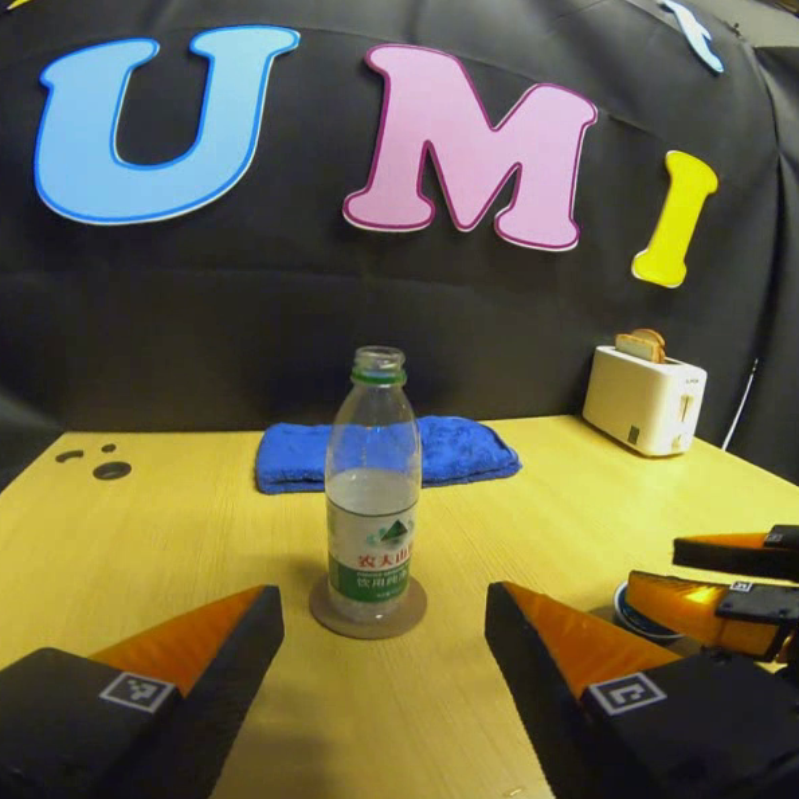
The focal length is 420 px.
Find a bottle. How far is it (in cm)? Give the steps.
Location: (372, 467)
Endpoints: (325, 484), (420, 484)
Apparent span = 420 - 325 = 95 px
Real span: about 6.2 cm
Distance = focal length * real span / apparent span = 420 * 6.2 / 95 = 27.4 cm
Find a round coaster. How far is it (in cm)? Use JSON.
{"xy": [396, 622], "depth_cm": 31.6}
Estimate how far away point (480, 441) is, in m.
0.624
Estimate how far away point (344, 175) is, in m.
0.481
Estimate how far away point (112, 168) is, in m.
0.386
